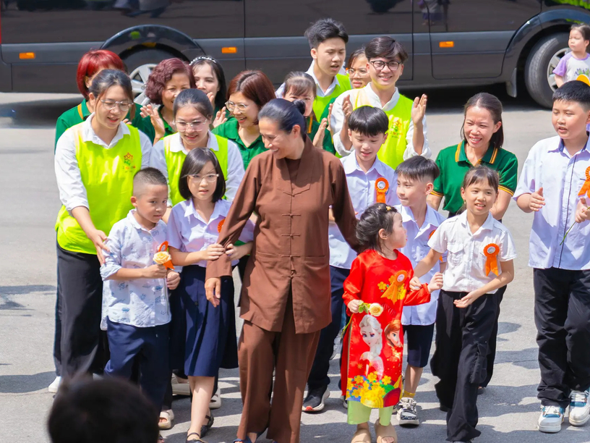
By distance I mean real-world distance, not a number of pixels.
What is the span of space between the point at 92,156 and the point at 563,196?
2.35m

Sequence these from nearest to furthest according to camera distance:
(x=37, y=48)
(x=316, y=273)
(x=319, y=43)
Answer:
(x=316, y=273), (x=319, y=43), (x=37, y=48)

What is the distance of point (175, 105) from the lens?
27.3 ft

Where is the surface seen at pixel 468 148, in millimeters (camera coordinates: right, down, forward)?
(921, -389, 8761)

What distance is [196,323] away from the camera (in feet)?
26.4

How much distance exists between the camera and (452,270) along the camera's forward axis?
26.6 feet

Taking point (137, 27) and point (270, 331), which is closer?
point (270, 331)

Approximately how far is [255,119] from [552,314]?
189 centimetres

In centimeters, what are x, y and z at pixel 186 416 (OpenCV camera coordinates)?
(-57, 103, 874)

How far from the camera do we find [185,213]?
8027 millimetres

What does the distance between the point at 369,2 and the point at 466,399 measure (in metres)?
14.3

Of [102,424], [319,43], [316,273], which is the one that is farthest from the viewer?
[319,43]

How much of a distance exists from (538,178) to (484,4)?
14.0m

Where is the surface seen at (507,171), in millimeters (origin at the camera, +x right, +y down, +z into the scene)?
(1112, -259, 8644)

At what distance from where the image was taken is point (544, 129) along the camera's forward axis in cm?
2143

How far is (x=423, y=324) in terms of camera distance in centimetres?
855

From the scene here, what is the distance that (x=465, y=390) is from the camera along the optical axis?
792 cm

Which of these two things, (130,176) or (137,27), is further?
(137,27)

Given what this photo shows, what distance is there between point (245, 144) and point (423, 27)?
13.4 metres

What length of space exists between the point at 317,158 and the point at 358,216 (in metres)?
1.10

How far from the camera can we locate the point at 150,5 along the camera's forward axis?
2128 cm

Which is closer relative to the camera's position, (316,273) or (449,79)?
(316,273)

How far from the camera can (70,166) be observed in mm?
8055
